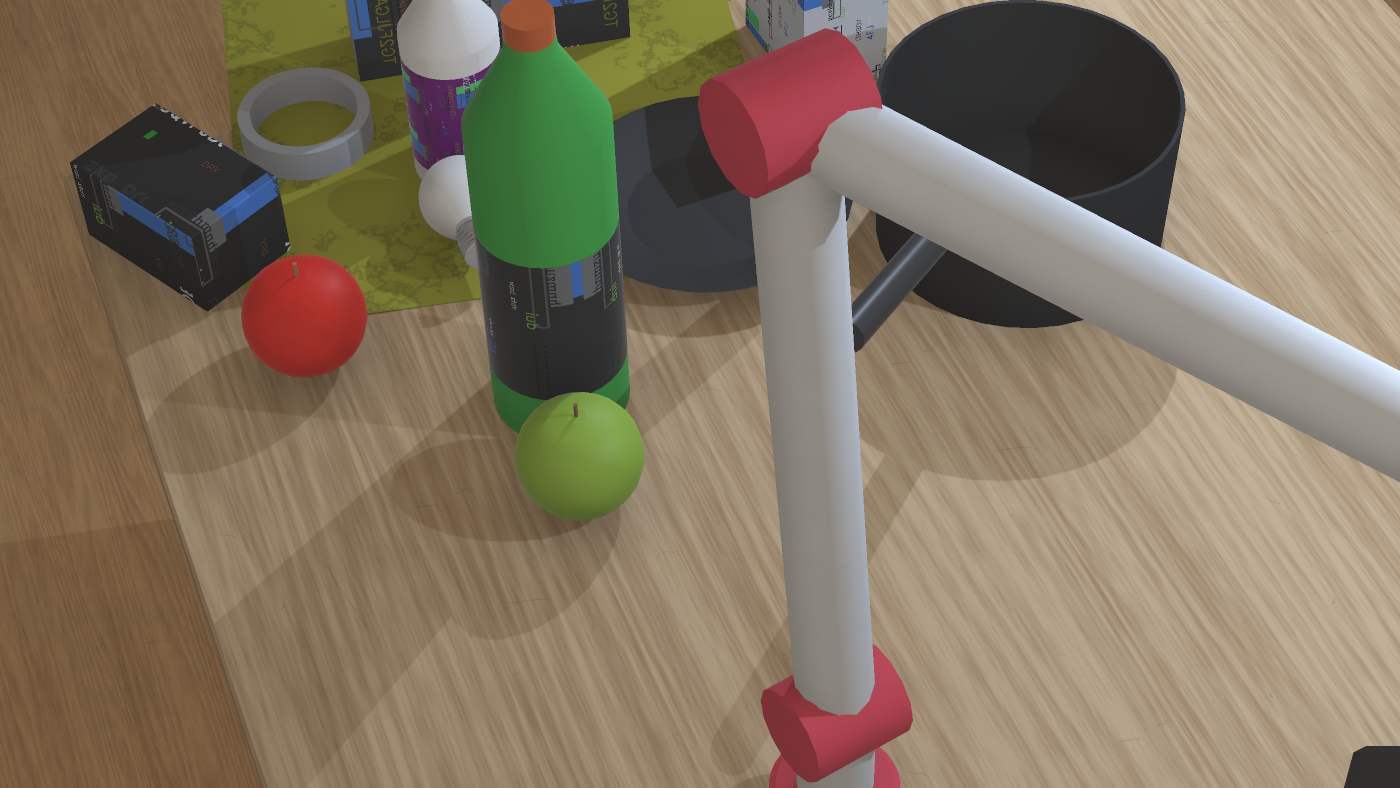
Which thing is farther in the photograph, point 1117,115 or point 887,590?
point 1117,115

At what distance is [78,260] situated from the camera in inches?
111.90

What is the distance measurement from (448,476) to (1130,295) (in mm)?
638

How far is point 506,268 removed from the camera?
5.139ft

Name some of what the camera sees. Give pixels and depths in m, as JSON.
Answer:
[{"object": "pot", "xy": [1036, 122], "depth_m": 1.850}, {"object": "bottle", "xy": [545, 221], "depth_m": 1.530}]

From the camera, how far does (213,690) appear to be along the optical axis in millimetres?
2447

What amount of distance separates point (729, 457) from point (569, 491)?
12.6 centimetres

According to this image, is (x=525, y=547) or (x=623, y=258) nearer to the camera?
(x=525, y=547)

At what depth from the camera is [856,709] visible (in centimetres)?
137.4

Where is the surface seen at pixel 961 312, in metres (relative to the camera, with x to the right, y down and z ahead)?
(0.172, -0.054, 1.735)

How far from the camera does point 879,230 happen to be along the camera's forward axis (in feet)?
5.823

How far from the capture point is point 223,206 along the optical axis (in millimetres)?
1727

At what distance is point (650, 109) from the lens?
1855mm

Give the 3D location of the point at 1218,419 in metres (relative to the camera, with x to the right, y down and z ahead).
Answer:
(0.328, 0.016, 1.672)

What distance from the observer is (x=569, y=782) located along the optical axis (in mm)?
1496

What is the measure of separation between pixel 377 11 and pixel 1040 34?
0.467 m

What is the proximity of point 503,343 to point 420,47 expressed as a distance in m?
0.242
